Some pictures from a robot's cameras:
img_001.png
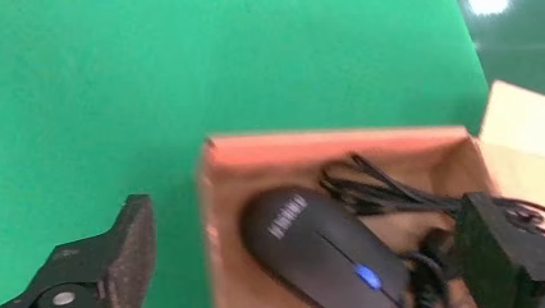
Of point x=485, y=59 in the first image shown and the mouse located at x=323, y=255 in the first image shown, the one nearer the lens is the mouse located at x=323, y=255 in the first image shown.
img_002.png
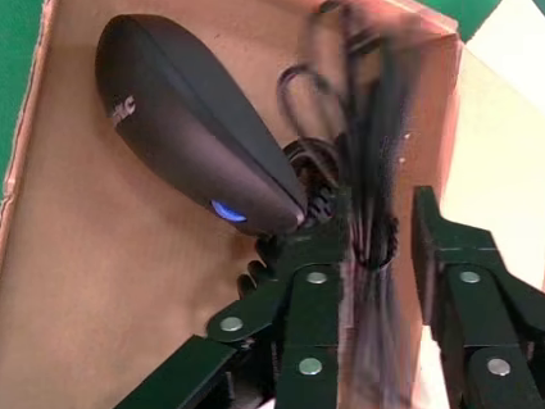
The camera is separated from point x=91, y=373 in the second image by 247 millimeters.
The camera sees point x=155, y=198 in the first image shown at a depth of 343 millimeters.
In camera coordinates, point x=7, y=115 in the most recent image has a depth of 233 millimeters.
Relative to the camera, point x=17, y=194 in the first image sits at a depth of 322 millimeters.
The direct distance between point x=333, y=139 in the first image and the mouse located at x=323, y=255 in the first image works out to 74 millimeters.
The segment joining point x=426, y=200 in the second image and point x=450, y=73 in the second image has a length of 166 millimeters.
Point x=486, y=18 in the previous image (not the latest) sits 524 millimeters from the camera.
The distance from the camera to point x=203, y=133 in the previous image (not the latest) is 374 millimeters.
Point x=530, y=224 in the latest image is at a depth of 377 millimeters.
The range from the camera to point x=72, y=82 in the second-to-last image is 365 millimeters.
